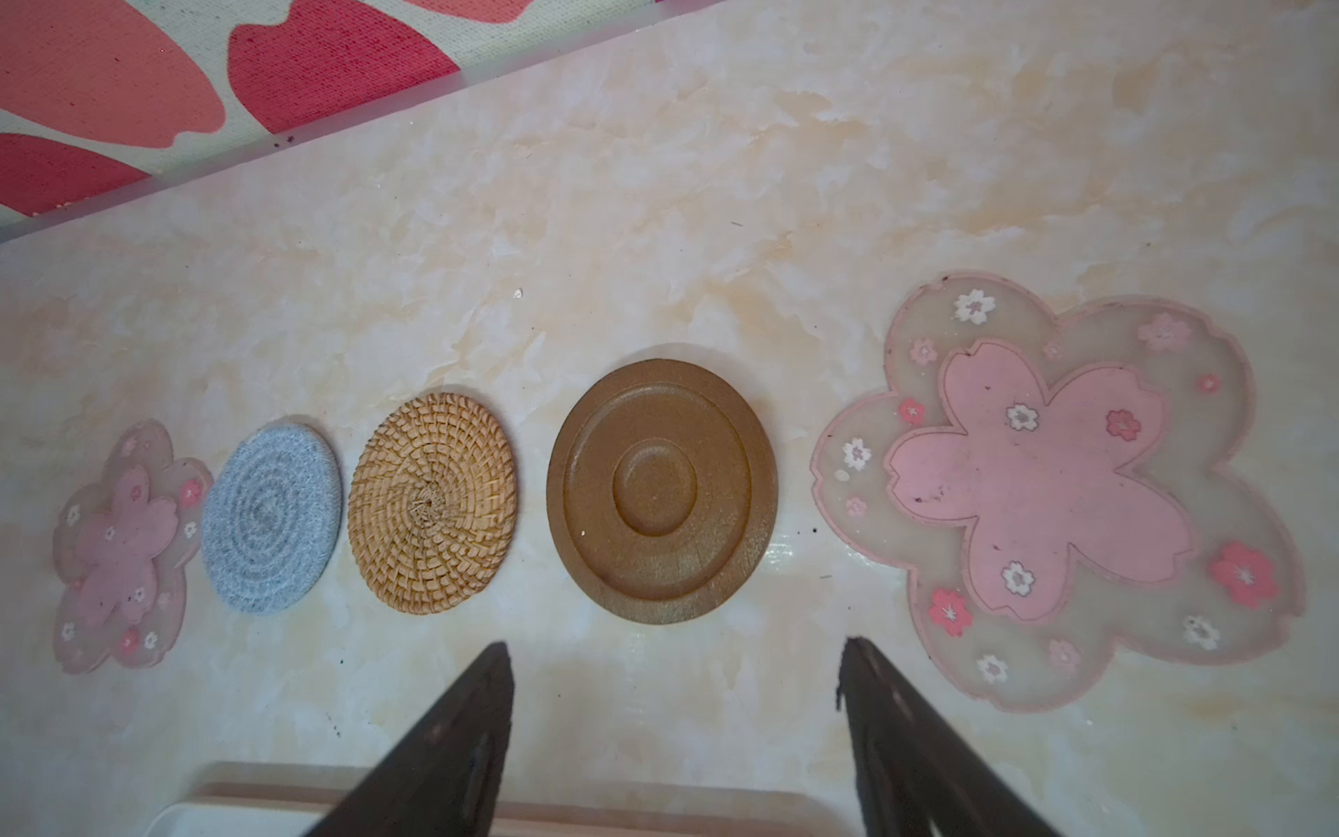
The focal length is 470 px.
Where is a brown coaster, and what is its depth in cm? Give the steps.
Pixel: (662, 466)
Edge pixels: (547, 491), (777, 491)
Size in the image = 777 - 547 = 230 px
Physical size ≈ 10.8 cm
Distance from the camera = focal length × physical size / size in the image = 470 × 10.8 / 230 = 22.1 cm
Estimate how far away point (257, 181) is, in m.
0.35
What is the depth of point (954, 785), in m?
0.06
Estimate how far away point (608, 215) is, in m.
0.26
